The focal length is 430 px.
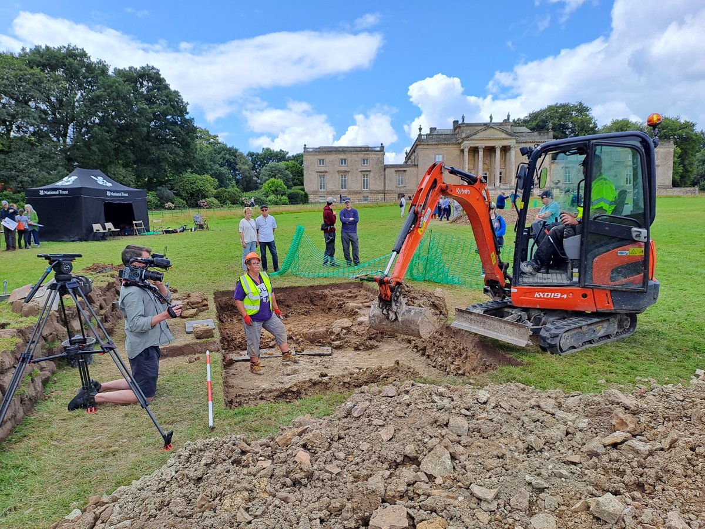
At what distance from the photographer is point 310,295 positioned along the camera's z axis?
32.3 ft

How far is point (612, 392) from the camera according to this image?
3969 mm

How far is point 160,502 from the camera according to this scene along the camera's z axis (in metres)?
2.89

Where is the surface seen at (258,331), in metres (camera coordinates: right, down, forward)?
(-1.29, 0.91, 5.85)

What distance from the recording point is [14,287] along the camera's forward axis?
9.58 metres

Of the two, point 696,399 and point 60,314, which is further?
point 60,314

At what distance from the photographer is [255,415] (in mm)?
4238

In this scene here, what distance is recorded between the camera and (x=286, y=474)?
123 inches

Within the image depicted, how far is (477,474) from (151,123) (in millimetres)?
52342

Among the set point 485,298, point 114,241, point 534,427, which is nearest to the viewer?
point 534,427

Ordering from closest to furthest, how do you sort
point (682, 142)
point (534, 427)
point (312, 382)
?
point (534, 427) < point (312, 382) < point (682, 142)

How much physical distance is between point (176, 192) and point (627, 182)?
49.9 m

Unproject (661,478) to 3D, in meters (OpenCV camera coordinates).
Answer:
(2.11, 1.45, 2.90)

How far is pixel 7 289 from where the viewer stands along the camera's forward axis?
31.1ft

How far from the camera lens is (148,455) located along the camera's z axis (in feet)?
11.8

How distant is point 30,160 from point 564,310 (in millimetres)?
43659

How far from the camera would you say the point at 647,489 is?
284 centimetres

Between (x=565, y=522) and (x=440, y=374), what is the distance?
298cm

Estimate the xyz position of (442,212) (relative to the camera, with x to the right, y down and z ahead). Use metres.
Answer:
(5.59, -3.22, 26.44)

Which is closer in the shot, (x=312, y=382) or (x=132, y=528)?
(x=132, y=528)

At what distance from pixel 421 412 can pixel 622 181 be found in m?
3.92

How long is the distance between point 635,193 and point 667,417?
2.92 meters
